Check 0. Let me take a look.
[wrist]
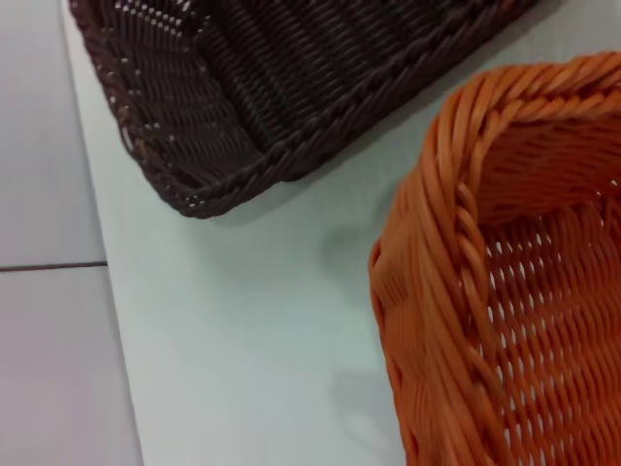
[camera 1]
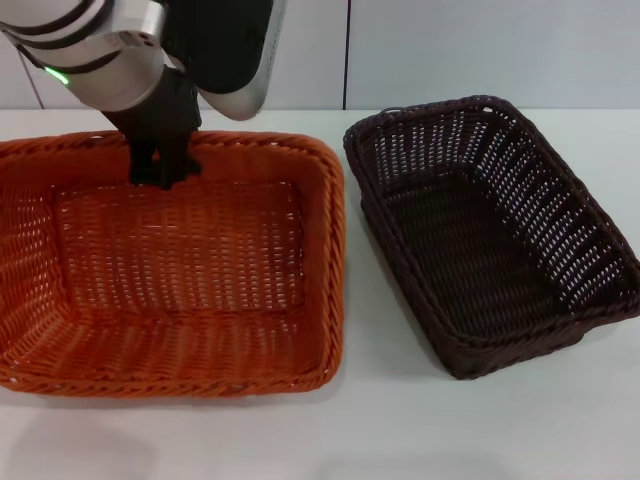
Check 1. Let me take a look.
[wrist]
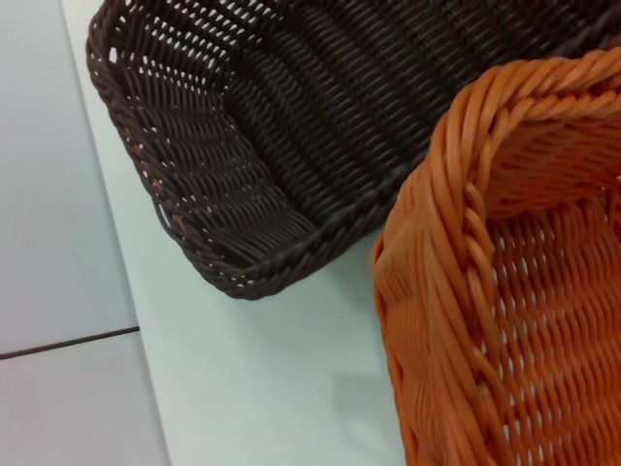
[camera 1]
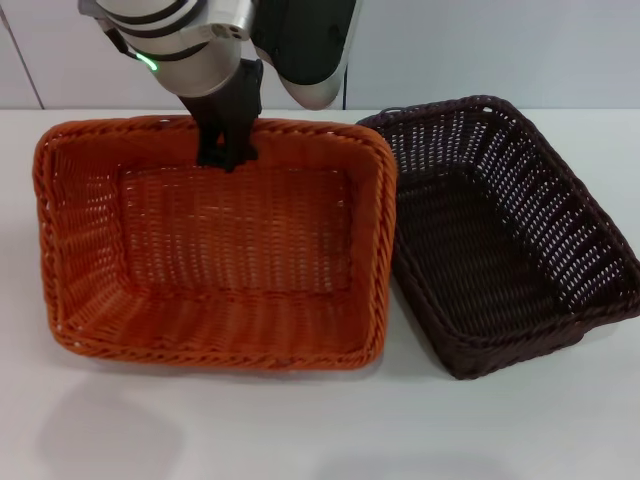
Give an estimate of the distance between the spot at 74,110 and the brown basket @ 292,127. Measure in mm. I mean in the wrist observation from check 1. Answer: 259 millimetres
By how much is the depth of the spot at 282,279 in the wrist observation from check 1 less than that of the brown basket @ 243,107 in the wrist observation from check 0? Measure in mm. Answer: 124 millimetres
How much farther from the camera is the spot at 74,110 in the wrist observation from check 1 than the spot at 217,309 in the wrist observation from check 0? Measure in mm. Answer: 104 millimetres
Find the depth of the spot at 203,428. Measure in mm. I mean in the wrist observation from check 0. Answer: 443 millimetres
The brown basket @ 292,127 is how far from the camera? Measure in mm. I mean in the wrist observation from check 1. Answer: 387 millimetres
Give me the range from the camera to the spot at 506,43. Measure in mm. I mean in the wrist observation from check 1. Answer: 326 millimetres
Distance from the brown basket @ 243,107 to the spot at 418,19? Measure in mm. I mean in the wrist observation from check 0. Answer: 131 millimetres
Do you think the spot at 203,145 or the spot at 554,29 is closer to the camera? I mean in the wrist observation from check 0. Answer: the spot at 554,29
